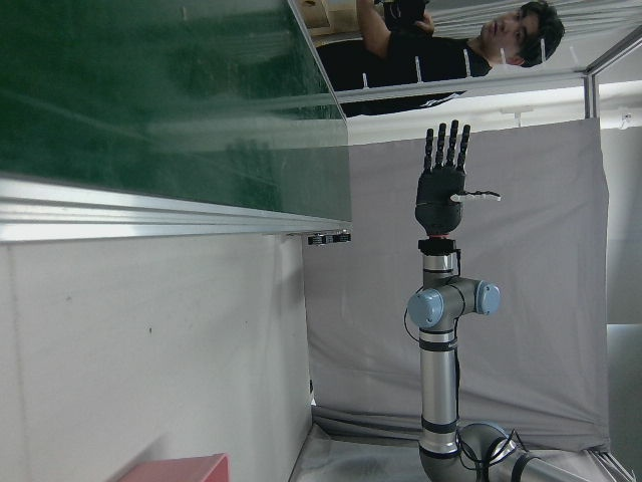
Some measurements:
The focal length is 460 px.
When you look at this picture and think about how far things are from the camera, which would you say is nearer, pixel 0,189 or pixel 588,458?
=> pixel 0,189
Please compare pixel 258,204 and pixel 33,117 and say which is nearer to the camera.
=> pixel 33,117
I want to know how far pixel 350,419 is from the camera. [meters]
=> around 1.56 meters
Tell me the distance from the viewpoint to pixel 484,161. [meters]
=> around 1.44 meters
